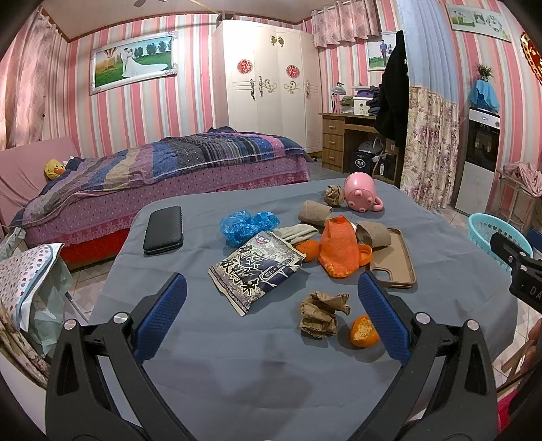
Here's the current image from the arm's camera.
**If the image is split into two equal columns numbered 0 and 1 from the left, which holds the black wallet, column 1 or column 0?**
Column 0.

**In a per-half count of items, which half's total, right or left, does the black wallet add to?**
Left.

